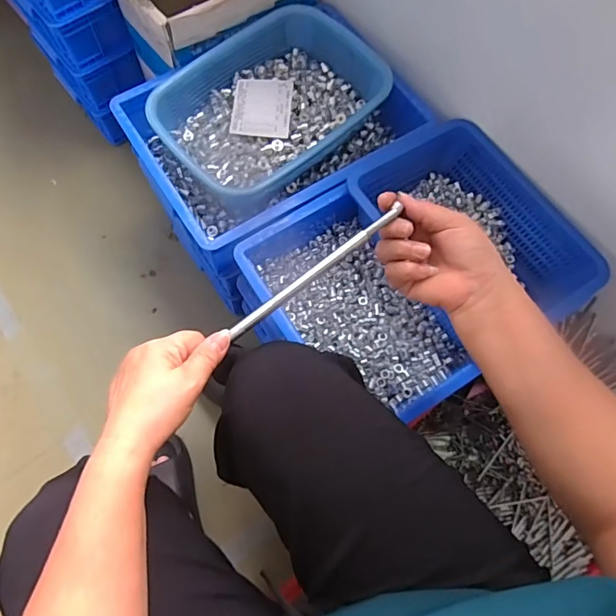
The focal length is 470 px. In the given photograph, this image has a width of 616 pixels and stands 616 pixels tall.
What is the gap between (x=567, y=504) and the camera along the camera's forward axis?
1.261 ft

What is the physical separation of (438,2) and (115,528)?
0.740 metres

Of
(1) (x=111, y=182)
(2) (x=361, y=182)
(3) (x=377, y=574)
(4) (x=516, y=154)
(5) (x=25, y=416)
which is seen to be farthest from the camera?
(1) (x=111, y=182)

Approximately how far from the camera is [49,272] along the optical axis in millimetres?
916

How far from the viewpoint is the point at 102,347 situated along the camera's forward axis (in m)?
0.895

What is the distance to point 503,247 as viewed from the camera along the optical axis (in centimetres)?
73.4

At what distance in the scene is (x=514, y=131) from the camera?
691 mm

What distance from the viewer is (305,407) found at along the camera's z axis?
40.2cm

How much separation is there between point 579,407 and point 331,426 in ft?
0.629

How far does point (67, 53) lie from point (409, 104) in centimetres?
61.1

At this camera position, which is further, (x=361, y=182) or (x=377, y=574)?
(x=361, y=182)

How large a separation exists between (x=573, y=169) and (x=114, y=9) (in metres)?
0.785

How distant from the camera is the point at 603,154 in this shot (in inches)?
23.89

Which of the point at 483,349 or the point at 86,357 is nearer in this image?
the point at 483,349

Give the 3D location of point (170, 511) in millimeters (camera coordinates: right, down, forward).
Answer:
(-133, 195, 449)

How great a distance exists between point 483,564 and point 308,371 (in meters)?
0.213

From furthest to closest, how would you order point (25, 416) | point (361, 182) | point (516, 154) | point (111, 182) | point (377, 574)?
point (111, 182) → point (25, 416) → point (516, 154) → point (361, 182) → point (377, 574)

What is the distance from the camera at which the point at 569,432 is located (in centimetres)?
38.0

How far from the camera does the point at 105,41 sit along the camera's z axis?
81.5 centimetres

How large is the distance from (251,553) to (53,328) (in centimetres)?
56.2

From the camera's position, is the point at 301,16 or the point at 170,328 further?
the point at 170,328

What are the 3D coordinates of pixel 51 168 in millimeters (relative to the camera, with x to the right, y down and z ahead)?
(-569, -308, 981)

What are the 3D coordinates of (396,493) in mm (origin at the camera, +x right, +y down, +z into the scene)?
(71, 152, 399)
